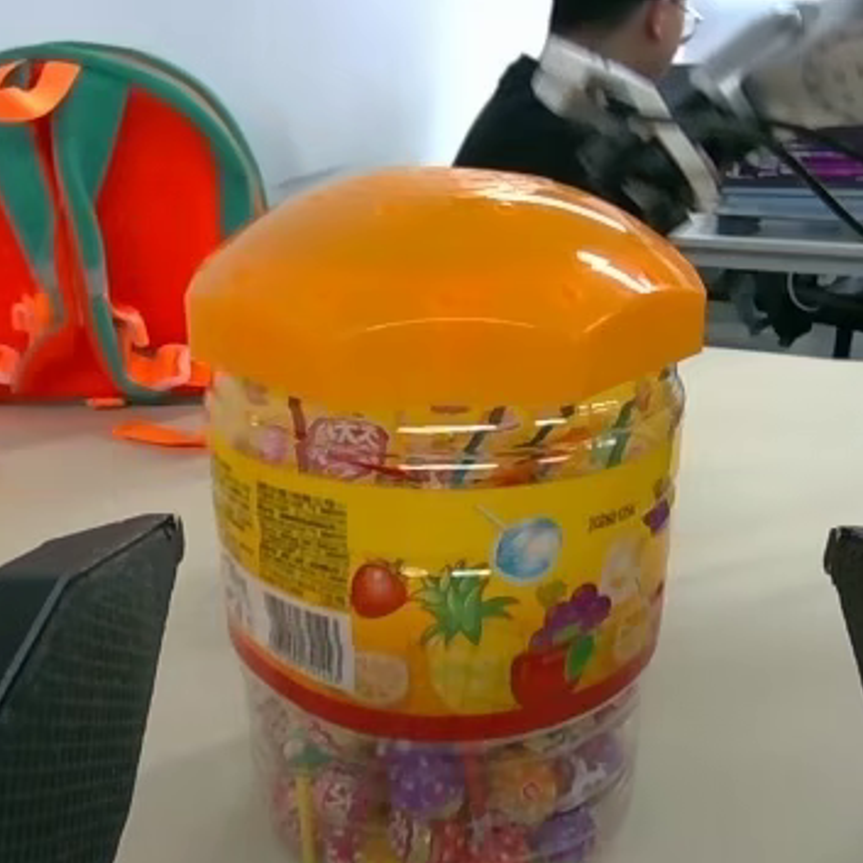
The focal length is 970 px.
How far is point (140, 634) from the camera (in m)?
0.089
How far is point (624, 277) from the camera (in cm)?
21.6
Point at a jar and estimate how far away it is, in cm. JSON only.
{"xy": [448, 517], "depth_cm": 21.8}
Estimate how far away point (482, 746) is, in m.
0.239
